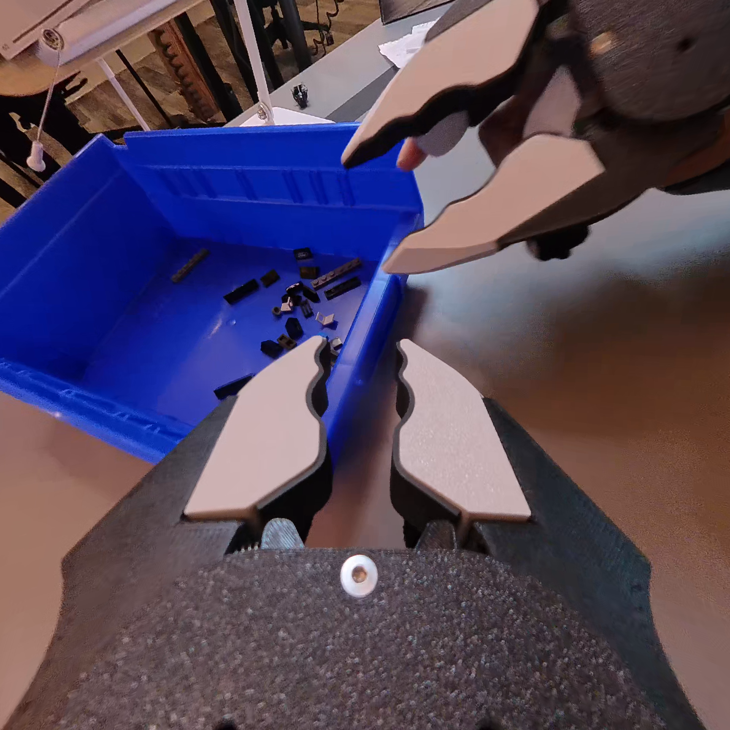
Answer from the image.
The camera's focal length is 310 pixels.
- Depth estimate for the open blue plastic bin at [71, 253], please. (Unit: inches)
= 10.4
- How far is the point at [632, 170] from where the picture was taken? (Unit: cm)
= 10.8
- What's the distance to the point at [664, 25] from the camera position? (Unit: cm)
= 9.6
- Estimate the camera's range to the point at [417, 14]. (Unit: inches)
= 19.3
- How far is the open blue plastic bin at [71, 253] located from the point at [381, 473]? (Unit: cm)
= 31.9
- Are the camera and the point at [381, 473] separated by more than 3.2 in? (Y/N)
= Y
